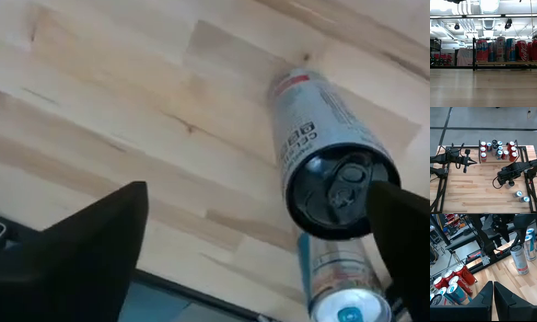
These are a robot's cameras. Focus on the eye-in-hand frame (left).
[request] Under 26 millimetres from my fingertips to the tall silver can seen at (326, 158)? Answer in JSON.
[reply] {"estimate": false}
